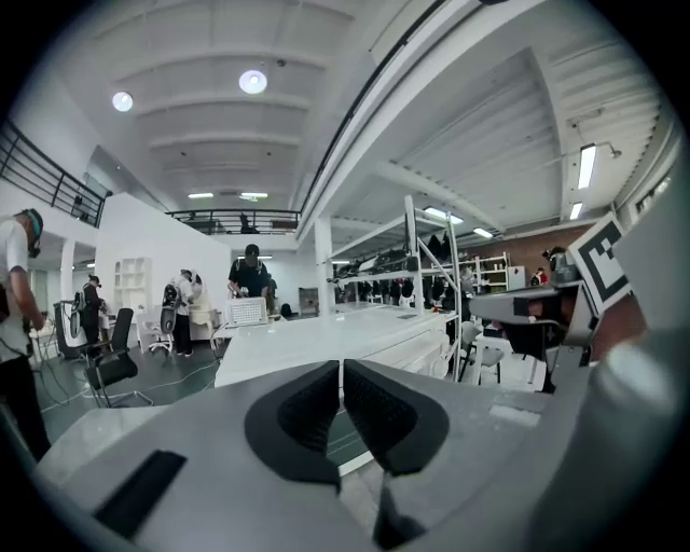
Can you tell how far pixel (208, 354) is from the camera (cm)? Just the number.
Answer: 222.9
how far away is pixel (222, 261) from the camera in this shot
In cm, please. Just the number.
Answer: 294.6
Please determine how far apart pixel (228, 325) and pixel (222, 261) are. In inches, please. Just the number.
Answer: 92.7
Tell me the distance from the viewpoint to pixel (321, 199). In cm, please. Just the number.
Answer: 245.9
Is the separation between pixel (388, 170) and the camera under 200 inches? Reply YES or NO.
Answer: YES
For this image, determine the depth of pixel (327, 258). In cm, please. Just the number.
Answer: 268.7
